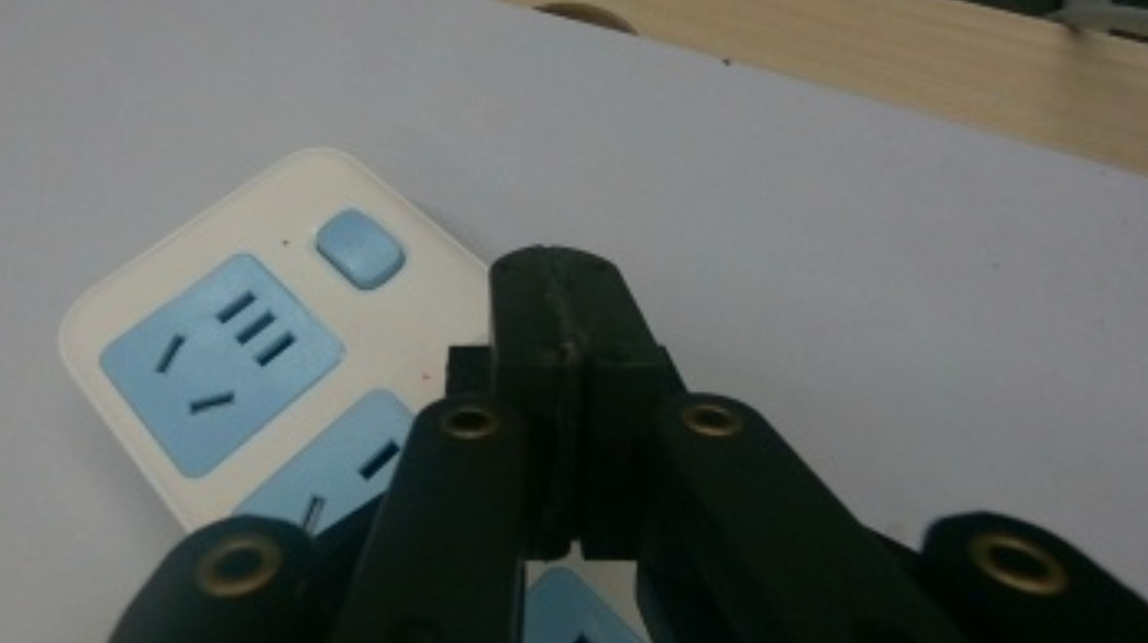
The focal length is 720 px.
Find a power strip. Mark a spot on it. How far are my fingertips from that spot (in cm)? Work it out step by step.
Where the fingertips would meet: at (540, 321), depth ≈ 11.2 cm
Power strip: at (255, 344), depth ≈ 13.2 cm
Ahead = object depth − fingertip depth = 13.2 − 11.2 = 2.0 cm
Right of the fingertips ≈ -5.1 cm
Down from the fingertips ≈ 0.6 cm
Straight-line distance = √(ahead² + right² + down²) = √(2.0² + (-5.1)² + 0.6²) = 5.5 cm
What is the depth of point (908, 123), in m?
0.201
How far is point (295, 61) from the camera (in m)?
0.221
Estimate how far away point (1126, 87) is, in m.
0.230
